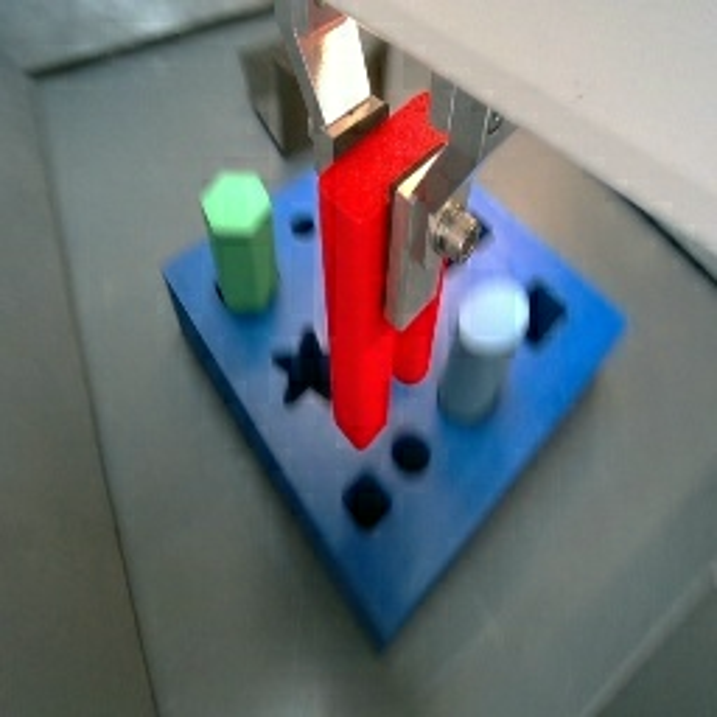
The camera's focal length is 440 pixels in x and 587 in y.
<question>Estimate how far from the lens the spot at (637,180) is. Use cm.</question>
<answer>around 6.1 centimeters</answer>
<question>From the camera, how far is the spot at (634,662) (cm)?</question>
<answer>around 24.8 centimeters</answer>
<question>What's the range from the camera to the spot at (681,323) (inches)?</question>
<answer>around 14.3 inches</answer>
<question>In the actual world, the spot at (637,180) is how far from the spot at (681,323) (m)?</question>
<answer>around 0.384 meters</answer>
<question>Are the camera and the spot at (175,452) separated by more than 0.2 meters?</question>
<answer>yes</answer>
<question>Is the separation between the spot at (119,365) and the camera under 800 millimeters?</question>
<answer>yes</answer>
